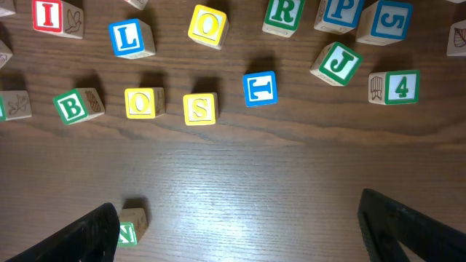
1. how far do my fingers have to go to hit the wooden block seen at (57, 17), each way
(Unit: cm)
Left: 16.6 centimeters, up: 7.6 centimeters, forward: 17.3 centimeters
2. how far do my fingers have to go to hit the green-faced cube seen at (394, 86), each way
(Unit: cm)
Right: 14.8 centimeters, up: 1.9 centimeters, forward: 14.0 centimeters
